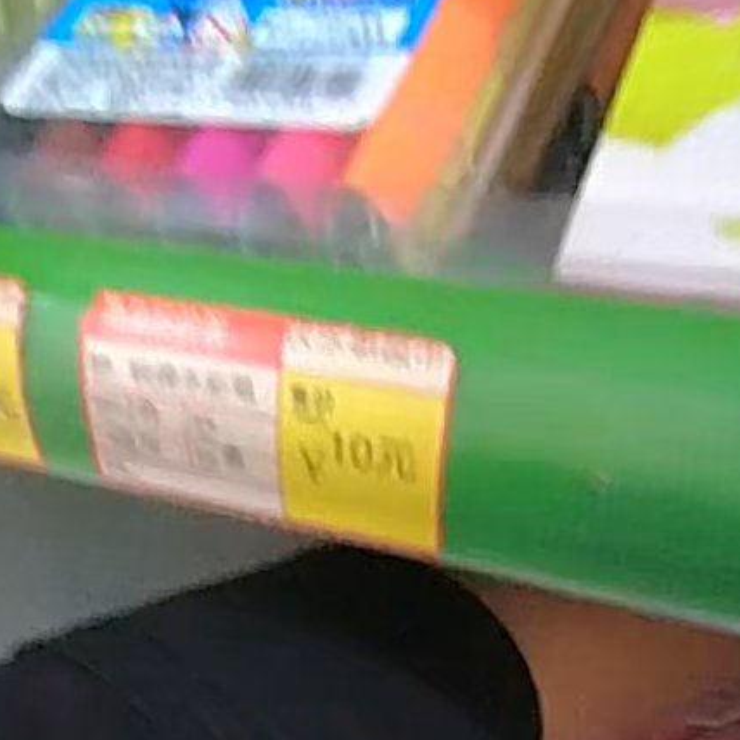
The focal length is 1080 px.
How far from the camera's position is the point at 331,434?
0.178 metres

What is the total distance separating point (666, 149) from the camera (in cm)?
17.8

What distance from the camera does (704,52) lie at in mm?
191

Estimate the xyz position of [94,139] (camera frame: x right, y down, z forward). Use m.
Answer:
(-0.052, -0.042, 0.206)

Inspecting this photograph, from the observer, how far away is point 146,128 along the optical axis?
205 mm

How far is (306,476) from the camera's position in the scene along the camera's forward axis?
183 mm

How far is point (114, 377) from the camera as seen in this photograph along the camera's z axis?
0.628ft

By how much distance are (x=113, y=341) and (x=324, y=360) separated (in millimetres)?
40

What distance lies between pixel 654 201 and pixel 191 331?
0.246 ft

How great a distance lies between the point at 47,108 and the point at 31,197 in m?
0.022

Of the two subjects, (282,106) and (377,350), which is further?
(282,106)

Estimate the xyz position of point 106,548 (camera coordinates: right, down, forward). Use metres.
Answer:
(-0.120, 0.081, 0.478)

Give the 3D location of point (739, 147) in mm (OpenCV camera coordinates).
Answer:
(54, -32, 176)

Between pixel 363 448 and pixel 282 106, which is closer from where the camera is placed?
pixel 363 448

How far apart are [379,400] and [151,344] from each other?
4.2cm

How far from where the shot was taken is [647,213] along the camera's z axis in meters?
0.172

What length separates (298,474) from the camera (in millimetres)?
184

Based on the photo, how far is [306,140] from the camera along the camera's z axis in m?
0.192

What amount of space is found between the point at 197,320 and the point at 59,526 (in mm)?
321

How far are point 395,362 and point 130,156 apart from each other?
0.219ft
